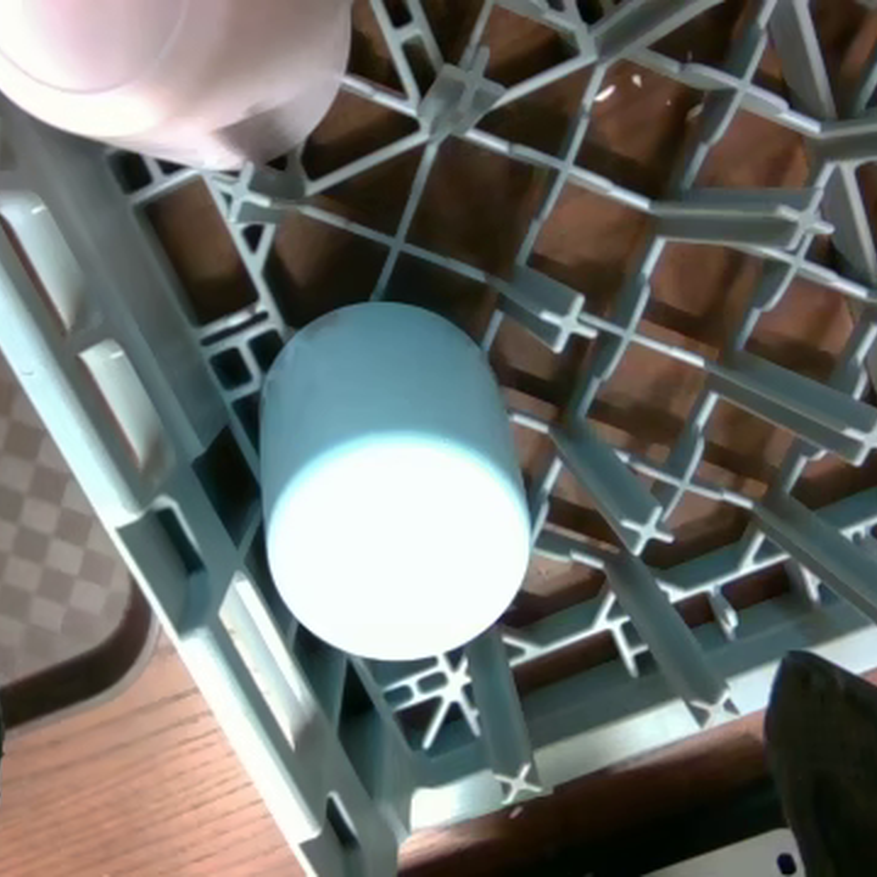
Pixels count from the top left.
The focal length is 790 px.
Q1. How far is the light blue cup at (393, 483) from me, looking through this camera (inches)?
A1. approx. 6.5 inches

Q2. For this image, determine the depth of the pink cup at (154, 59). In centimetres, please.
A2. approx. 14.4 centimetres

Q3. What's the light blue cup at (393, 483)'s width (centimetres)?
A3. approx. 5.6 centimetres

